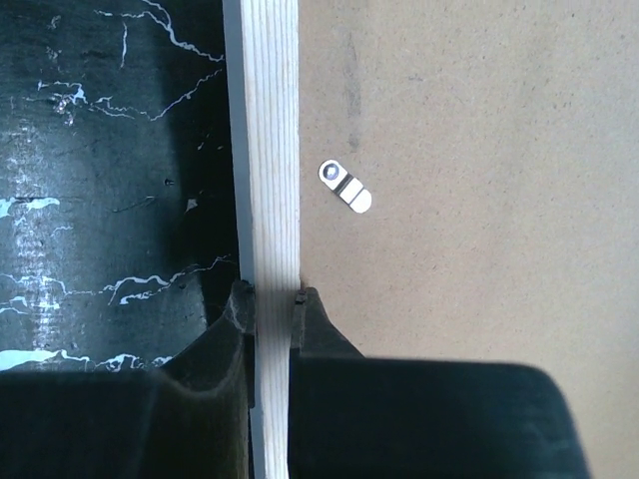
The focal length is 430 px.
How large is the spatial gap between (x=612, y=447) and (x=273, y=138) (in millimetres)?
350

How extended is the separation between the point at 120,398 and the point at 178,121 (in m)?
0.168

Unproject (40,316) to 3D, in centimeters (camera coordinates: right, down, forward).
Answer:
(-11.7, 3.2, 17.6)

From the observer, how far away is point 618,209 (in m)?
0.238

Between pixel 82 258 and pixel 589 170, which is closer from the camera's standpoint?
pixel 82 258

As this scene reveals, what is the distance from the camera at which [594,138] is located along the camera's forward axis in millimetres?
217

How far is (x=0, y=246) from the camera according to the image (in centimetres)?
16.5

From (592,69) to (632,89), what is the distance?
0.030 meters

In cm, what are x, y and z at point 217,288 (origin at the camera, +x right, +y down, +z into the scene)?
(-4.8, 2.3, 20.3)

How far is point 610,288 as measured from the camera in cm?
25.8

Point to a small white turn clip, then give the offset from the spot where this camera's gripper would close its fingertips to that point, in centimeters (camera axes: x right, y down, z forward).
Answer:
[345,187], offset (2.4, -4.1, 3.4)

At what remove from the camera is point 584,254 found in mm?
241

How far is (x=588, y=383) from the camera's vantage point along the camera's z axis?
28.3cm

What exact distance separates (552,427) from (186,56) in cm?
18.6

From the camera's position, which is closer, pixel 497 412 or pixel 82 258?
pixel 497 412

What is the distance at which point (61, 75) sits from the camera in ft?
0.531

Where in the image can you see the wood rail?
(272,150)

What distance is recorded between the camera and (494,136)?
0.648ft

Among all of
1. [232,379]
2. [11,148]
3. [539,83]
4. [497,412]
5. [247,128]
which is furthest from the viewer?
[539,83]
